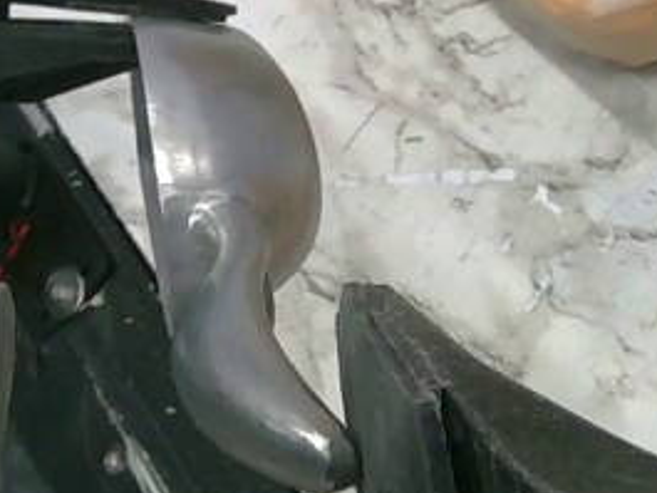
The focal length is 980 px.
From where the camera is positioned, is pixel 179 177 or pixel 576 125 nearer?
pixel 179 177

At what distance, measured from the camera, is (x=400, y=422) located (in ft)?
0.346

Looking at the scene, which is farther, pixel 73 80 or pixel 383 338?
pixel 73 80

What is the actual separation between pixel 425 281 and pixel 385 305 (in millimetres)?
330

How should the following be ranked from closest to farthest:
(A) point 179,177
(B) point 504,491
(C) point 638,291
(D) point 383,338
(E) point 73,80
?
1. (B) point 504,491
2. (D) point 383,338
3. (A) point 179,177
4. (E) point 73,80
5. (C) point 638,291

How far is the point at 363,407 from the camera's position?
0.423 ft

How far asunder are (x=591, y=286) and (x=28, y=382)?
0.322 meters

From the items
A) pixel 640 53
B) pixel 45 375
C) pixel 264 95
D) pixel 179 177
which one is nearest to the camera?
pixel 179 177

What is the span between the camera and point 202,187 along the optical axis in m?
0.209

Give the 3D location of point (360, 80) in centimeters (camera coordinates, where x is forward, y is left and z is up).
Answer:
(49.1, -1.6, 8.4)

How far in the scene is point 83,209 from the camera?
0.563 meters

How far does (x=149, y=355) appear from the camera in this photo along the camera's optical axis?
525mm

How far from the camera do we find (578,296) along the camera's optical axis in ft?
1.397

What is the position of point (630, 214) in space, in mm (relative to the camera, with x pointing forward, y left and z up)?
(420, -124, 14)

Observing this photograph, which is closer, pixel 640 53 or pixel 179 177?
pixel 179 177

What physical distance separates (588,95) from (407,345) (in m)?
0.347

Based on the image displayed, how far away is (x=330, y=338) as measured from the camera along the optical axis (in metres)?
0.477

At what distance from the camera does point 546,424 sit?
0.093 meters

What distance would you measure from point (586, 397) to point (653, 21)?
0.157m

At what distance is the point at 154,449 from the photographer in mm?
513

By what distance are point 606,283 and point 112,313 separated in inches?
10.47

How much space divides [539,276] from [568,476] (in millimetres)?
364

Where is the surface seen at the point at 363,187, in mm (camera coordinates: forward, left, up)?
(481, -16, 29)
